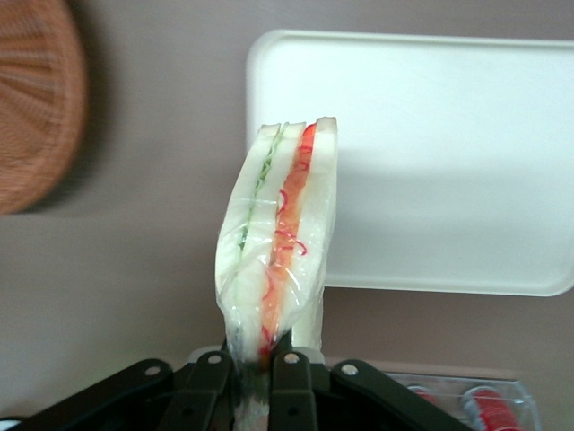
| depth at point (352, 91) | 34.1 cm |
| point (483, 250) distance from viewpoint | 39.6 cm |
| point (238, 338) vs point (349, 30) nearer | Point (238, 338) |
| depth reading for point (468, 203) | 37.7 cm |
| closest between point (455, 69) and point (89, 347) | Point (455, 69) |
